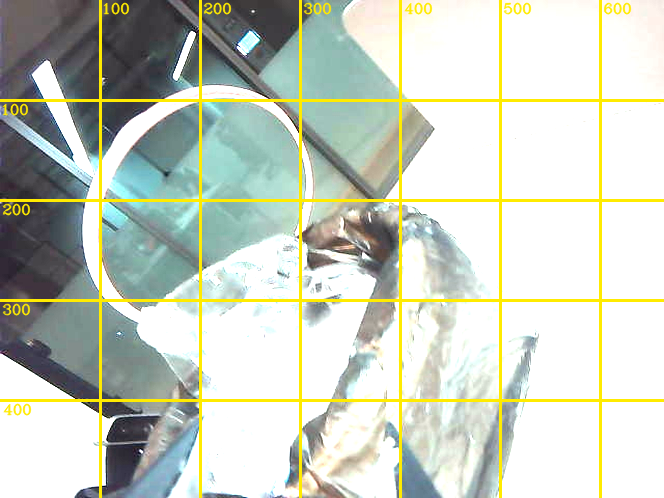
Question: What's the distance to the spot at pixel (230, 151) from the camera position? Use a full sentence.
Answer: The camera depth at the spot at pixel (230, 151) is 2.94 metres.

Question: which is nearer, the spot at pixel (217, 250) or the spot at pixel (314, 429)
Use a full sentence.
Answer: In the depth comparison of the spot at pixel (217, 250) and the spot at pixel (314, 429), the closer one is the spot at pixel (314, 429).

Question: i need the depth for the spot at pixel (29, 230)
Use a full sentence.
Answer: The distance from the camera to the spot at pixel (29, 230) is 2.81 metres.

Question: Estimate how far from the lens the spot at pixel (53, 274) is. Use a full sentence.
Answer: In this image, the depth of the spot at pixel (53, 274) is roughly 2.82 metres.

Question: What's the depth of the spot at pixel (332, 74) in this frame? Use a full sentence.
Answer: As far as I can tell, the spot at pixel (332, 74) is 3.08 metres from the camera.

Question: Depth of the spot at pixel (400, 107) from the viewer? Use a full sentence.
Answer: The spot at pixel (400, 107) sits 3.27 metres from the camera.

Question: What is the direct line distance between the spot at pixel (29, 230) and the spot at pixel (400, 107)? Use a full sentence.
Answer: In the real scene, the spot at pixel (29, 230) and the spot at pixel (400, 107) are separated by 2.47 metres, point to point.

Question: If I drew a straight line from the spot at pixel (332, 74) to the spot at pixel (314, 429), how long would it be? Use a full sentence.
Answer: The actual distance between the spot at pixel (332, 74) and the spot at pixel (314, 429) is close to 3.13 metres.

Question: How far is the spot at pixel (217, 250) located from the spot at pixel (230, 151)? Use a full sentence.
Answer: The distance from the spot at pixel (217, 250) to the spot at pixel (230, 151) is 0.62 metres.

